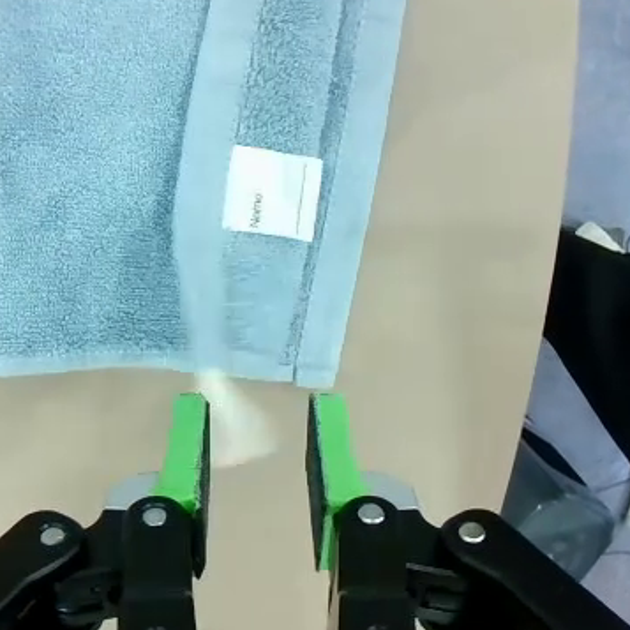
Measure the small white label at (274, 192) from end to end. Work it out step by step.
Actual size: about 3.5 cm
Opposite edges: (226, 186), (317, 199)
Apparent size = sqrt((317 - 226)^2 + (199 - 186)^2) = 92 px
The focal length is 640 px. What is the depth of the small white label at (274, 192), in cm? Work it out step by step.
Distance = focal length * actual size / apparent size = 640 * 3.5 / 92 = 24.3 cm
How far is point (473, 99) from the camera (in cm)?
24.8
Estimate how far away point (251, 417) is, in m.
0.265
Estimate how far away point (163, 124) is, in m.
0.222
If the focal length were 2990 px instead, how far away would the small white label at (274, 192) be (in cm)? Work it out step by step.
Distance = focal length * actual size / apparent size = 2990 * 3.5 / 92 = 113.8 cm
